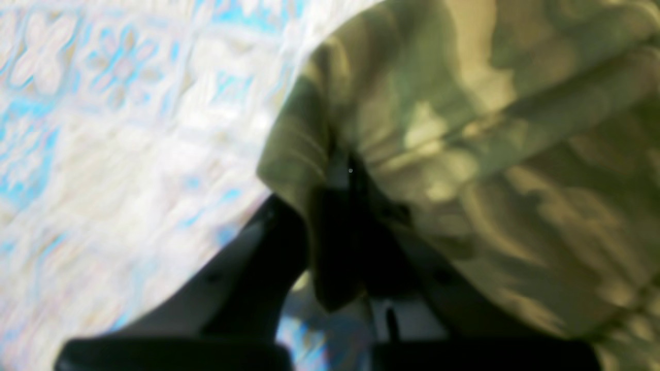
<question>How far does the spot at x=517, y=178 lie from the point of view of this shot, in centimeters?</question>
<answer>~14 cm</answer>
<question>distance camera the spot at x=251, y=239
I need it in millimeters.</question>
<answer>~78 mm</answer>
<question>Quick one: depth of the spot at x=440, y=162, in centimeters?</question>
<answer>~15 cm</answer>
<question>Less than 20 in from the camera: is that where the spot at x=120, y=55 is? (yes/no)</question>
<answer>yes</answer>
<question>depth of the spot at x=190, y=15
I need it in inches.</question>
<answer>~8 in</answer>
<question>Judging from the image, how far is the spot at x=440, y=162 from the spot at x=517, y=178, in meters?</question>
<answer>~0.04 m</answer>
